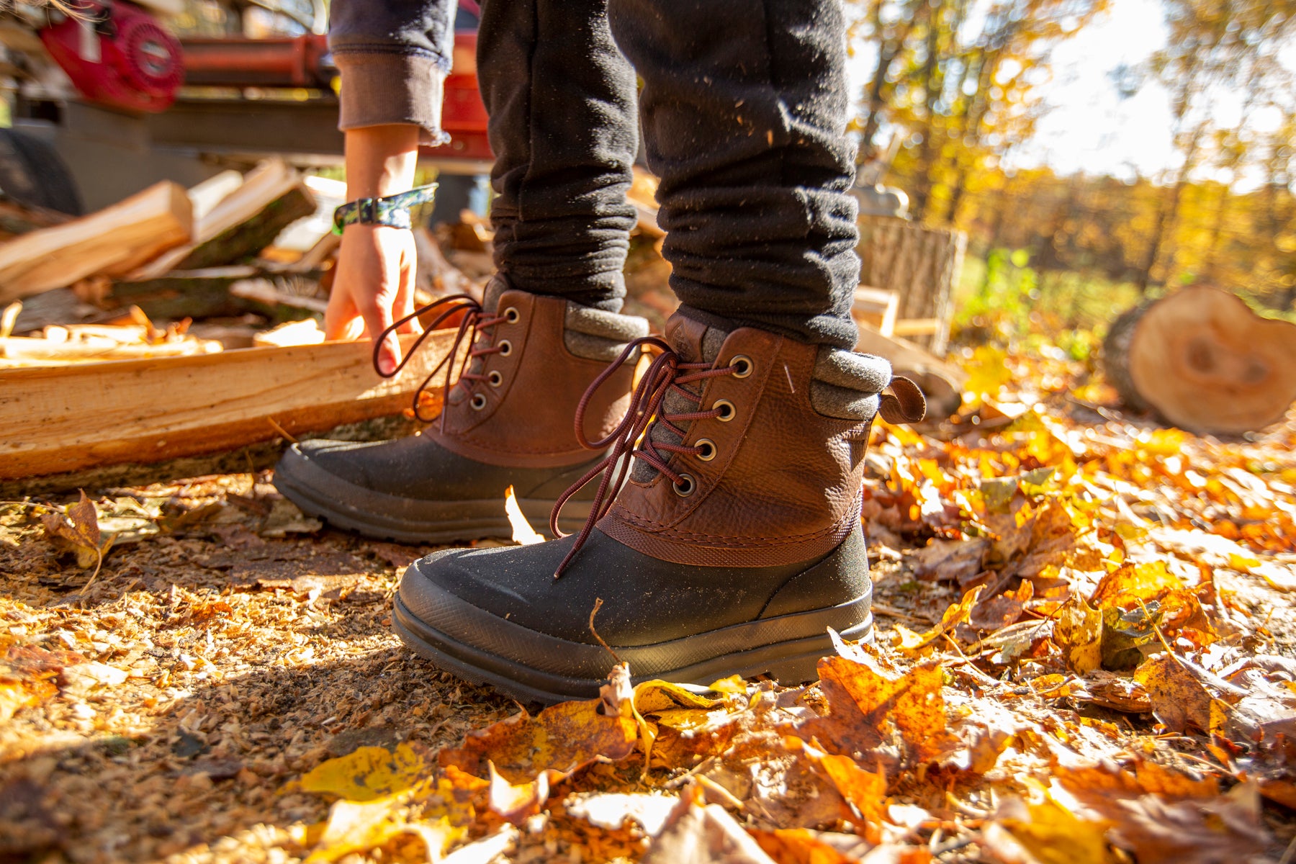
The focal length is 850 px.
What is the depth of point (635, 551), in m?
0.47
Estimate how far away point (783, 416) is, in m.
0.45
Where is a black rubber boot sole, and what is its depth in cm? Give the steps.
Pixel: (591, 666)
Endpoints: (401, 639), (871, 639)
Span in pixels = 871 − 401 = 470 px
Physical span ≈ 24.9 cm
Depth = focal length × physical span / span in pixels = 850 × 24.9 / 470 = 45.0 cm
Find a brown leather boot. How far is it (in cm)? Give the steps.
Pixel: (685, 531)
Endpoints: (455, 671), (914, 387)
Span in pixels = √((914 − 455)² + (671 − 387)²) = 540 px
Physical span ≈ 29.2 cm
Depth = focal length × physical span / span in pixels = 850 × 29.2 / 540 = 46.0 cm
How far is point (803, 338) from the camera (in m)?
0.45
